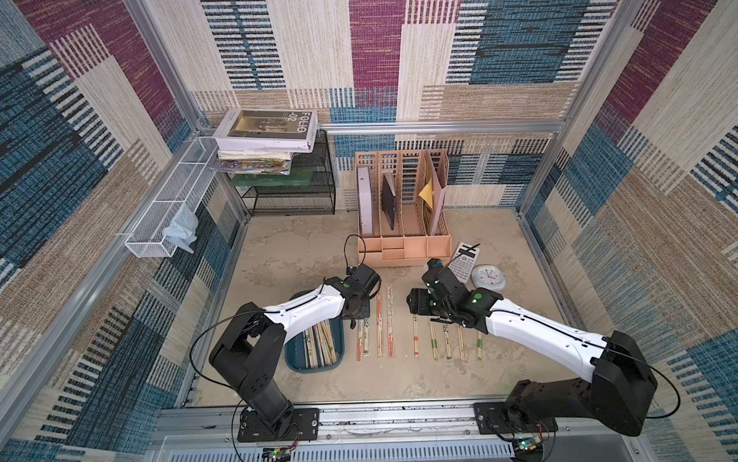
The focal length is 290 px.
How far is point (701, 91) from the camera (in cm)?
58.0
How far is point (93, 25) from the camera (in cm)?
60.3
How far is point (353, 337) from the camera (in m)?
0.905
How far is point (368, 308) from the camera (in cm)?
81.8
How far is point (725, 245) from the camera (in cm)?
55.0
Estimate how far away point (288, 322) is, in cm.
49.4
